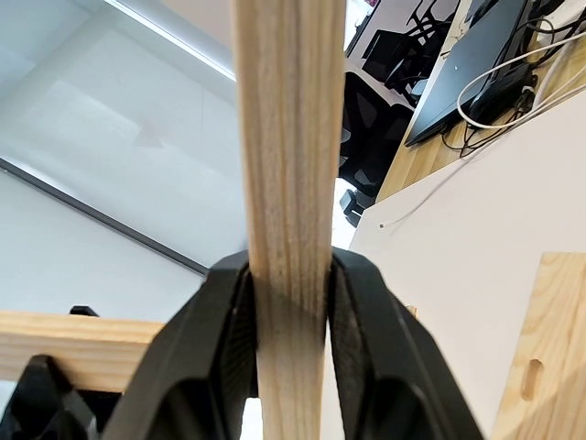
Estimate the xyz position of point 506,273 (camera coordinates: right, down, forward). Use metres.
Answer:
(0.220, 0.038, 0.287)

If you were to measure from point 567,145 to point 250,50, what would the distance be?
39.2cm

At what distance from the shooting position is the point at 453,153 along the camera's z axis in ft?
1.67

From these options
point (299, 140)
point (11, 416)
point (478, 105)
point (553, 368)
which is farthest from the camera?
point (478, 105)

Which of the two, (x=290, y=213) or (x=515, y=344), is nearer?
(x=290, y=213)

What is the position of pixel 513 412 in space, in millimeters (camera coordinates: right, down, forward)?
(161, 128, 201)

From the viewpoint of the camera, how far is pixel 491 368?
251 millimetres

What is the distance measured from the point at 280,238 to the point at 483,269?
32.6 centimetres

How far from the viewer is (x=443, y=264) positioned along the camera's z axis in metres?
0.37

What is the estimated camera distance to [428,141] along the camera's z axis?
2.072ft

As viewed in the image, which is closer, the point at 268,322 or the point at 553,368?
the point at 268,322

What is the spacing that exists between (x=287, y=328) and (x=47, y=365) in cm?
11.5

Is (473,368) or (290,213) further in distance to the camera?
(473,368)

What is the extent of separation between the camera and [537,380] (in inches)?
7.77

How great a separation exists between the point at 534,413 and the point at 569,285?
9.8cm

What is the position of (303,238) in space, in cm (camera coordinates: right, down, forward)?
(0.3, 0.1, 7.4)

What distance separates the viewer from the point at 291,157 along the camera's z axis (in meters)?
0.07

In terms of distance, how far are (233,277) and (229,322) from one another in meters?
0.02

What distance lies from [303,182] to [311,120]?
1.4cm

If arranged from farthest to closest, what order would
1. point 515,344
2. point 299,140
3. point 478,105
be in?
point 478,105 → point 515,344 → point 299,140

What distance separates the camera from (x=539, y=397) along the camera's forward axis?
19.0cm

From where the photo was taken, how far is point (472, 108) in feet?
1.54

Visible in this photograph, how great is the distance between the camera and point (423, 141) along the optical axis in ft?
2.16
